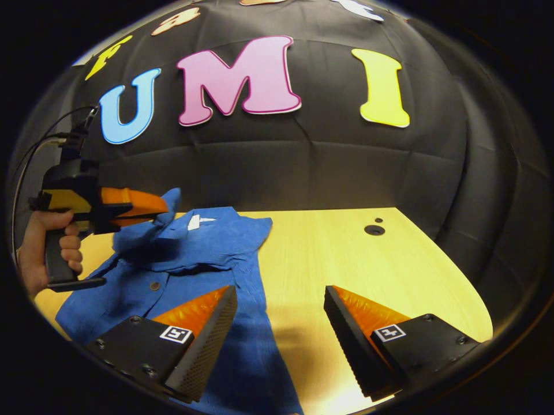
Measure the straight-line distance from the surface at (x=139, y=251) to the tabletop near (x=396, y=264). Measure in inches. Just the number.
21.7
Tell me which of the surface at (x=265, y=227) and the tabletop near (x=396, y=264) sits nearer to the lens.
tabletop near (x=396, y=264)
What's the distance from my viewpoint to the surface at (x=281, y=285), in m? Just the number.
0.278
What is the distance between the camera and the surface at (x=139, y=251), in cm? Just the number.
33.2
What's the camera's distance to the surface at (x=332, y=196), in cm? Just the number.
54.3
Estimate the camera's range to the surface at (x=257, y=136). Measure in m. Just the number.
0.460
